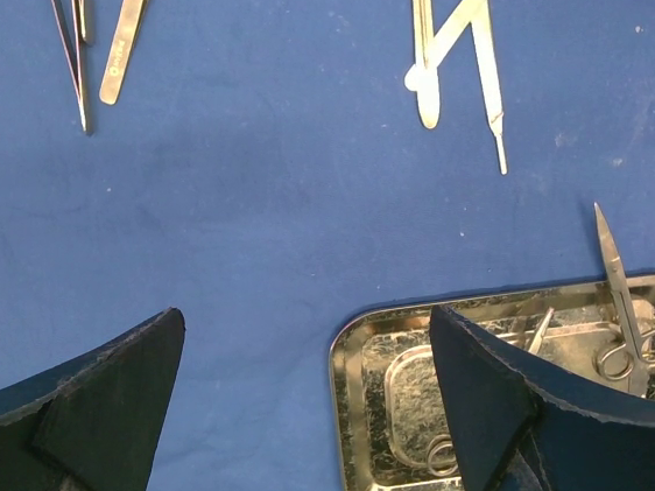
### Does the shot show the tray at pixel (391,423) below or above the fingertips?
Below.

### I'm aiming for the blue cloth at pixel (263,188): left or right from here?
Left.

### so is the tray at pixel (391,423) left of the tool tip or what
No.

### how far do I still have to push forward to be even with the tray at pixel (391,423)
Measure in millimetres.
29 mm.

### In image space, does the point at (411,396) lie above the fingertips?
No.

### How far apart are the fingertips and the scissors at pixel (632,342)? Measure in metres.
0.267 m.

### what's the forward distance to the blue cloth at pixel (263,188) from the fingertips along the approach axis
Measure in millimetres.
114 mm.

